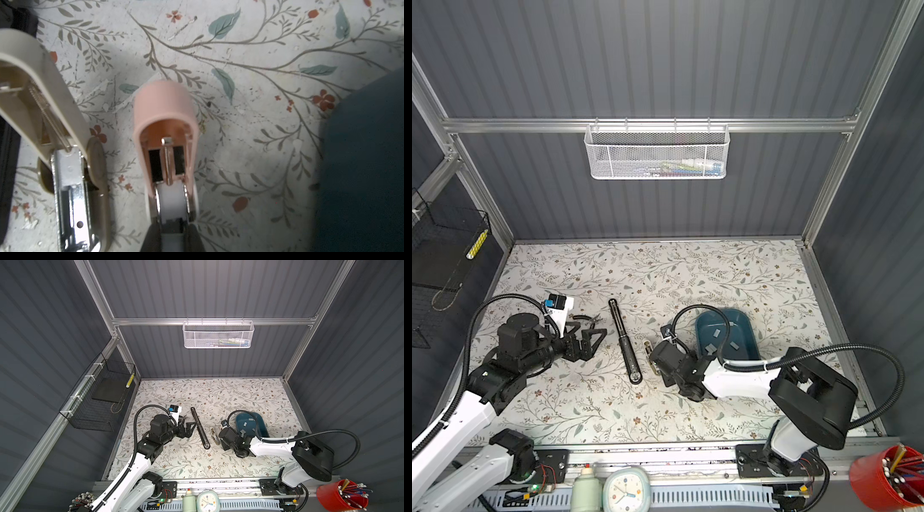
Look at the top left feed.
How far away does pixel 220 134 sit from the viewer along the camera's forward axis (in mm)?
134

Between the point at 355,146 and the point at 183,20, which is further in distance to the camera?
the point at 183,20

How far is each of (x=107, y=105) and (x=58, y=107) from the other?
5.4 centimetres

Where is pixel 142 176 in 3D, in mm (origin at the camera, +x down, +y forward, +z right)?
(30, 118, -38)

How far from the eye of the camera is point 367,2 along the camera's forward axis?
18.1 cm

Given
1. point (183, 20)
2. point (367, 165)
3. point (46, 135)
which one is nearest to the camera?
point (46, 135)

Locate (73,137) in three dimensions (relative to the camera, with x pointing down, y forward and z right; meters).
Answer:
(0.005, 0.081, -0.060)

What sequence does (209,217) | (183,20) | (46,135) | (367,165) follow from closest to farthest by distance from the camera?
(46,135) < (367,165) < (209,217) < (183,20)

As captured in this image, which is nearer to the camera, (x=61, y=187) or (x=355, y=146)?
(x=61, y=187)

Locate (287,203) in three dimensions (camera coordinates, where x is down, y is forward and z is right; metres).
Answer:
(0.047, 0.134, 0.054)

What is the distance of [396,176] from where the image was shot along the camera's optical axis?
0.09 metres

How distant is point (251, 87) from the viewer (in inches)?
5.73

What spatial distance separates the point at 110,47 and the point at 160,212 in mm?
111

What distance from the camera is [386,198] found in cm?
8.8

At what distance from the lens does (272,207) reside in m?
0.13

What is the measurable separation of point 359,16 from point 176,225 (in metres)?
0.21

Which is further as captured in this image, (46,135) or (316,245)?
(316,245)

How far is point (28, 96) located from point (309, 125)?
0.16m

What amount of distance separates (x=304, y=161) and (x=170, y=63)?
0.368 feet

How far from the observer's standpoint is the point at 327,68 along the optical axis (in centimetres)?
16.1

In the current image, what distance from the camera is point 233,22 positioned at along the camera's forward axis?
154mm

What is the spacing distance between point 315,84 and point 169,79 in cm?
10.8

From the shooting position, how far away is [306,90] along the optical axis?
0.15 m
